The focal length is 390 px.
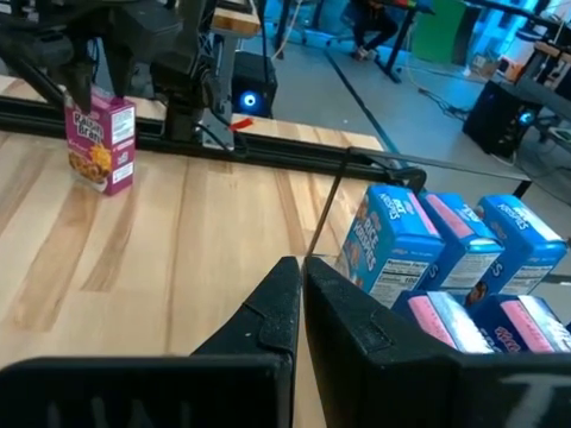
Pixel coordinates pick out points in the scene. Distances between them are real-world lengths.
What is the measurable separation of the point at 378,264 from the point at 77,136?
1.255 feet

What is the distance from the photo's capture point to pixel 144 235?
453 millimetres

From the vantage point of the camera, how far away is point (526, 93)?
3.25 metres

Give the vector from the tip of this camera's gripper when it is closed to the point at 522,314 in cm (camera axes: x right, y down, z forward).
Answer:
(14.4, 4.6, 13.9)

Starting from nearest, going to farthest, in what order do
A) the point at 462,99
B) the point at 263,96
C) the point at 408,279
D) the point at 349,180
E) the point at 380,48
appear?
the point at 408,279, the point at 349,180, the point at 263,96, the point at 462,99, the point at 380,48

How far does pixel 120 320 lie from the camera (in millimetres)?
360

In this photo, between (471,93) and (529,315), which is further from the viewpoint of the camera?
(471,93)

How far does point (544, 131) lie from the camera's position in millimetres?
3370

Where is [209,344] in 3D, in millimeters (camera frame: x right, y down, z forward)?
(-12, 21, 61)

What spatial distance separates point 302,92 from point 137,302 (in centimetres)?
334.4

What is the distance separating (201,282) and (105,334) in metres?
0.11

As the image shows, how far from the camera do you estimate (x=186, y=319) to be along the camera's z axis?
1.246ft

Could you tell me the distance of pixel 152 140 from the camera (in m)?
0.59

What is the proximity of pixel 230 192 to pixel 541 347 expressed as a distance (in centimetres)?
42.0

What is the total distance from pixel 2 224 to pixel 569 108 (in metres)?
3.73

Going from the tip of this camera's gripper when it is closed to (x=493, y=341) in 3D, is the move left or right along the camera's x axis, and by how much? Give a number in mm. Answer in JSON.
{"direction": "right", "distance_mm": 130}

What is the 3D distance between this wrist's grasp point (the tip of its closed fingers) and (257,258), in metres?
0.37

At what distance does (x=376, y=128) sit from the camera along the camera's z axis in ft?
10.45

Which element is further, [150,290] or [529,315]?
[150,290]

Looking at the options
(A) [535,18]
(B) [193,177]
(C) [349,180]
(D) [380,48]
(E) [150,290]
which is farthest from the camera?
(D) [380,48]

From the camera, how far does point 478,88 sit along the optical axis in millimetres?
4586

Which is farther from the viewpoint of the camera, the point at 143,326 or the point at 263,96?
the point at 263,96

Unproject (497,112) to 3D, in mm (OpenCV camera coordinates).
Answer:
(1744, -839, 3230)

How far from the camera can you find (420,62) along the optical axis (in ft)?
15.78

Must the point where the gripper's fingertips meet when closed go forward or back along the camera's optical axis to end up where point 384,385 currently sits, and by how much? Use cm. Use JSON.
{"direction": "back", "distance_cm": 5.7}

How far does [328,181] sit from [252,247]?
0.756 feet

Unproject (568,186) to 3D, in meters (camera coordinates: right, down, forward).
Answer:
(2.176, -0.217, 3.042)
